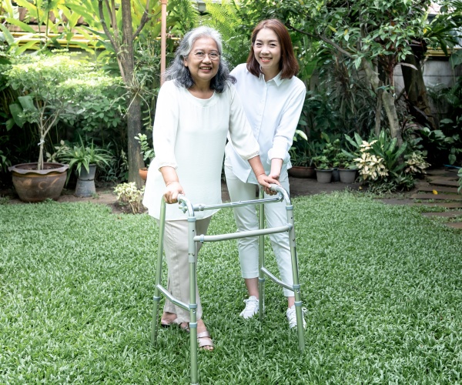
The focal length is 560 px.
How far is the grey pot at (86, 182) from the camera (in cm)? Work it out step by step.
Opposite edges: (89, 164), (89, 197)
True size ≈ 40.5 cm
Size in pixels = 197 - 164 = 33 px
Depth = focal length * true size / size in pixels = 560 * 40.5 / 33 = 687.3 cm
